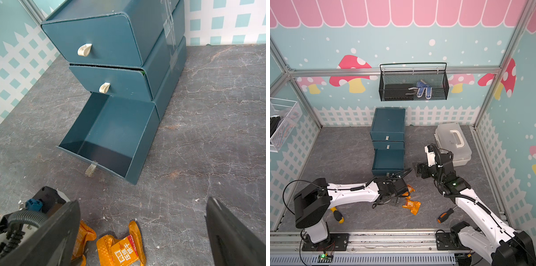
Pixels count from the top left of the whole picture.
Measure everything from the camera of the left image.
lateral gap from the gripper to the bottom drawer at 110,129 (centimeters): 8 to the left
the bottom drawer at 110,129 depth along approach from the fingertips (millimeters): 289
